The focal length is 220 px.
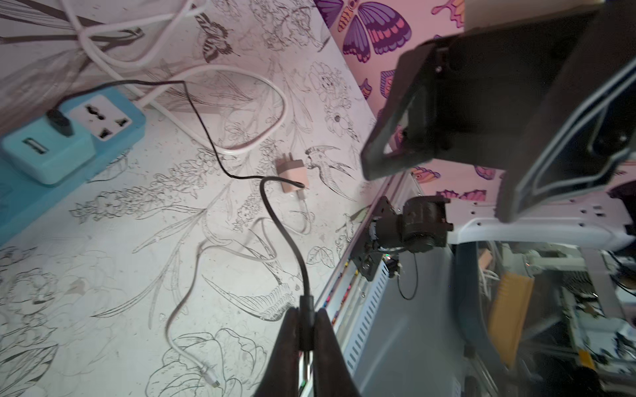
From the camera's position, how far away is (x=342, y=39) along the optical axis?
2.006 ft

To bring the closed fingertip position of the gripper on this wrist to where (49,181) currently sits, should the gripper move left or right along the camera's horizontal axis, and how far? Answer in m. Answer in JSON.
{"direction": "left", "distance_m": 0.191}

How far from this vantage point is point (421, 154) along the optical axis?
14.2 centimetres

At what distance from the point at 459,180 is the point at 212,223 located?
0.667m

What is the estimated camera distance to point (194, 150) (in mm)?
289

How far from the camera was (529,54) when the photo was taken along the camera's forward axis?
99mm

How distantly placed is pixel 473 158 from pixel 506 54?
0.052 metres

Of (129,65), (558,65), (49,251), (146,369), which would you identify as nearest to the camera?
(558,65)

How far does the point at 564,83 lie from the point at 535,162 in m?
0.033

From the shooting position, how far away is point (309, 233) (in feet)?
1.239

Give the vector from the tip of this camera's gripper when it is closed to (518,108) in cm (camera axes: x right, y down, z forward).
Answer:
(10.6, -9.1, 1.6)

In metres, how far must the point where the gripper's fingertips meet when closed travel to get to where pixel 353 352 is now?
0.350

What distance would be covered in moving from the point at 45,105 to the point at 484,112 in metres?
0.357

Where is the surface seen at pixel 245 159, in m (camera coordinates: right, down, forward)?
(-0.093, -0.049, 0.333)

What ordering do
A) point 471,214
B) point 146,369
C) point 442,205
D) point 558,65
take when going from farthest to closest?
point 442,205
point 471,214
point 146,369
point 558,65

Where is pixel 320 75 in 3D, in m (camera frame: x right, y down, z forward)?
(0.031, -0.256, 0.511)

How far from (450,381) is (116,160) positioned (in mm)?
791

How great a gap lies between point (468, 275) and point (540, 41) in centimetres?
72.5

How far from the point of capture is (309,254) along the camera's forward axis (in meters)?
0.368

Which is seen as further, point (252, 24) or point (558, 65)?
point (252, 24)

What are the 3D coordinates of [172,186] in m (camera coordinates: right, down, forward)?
(-0.158, -0.008, 0.261)

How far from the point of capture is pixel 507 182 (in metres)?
0.068

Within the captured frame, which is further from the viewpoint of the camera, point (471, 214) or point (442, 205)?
point (442, 205)

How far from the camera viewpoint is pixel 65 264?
194 mm

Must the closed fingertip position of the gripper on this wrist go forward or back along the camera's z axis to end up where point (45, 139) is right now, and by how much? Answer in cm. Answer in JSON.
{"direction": "forward", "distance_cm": 5.6}

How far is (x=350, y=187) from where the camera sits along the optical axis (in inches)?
18.94

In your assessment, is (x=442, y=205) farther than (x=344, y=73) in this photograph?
No
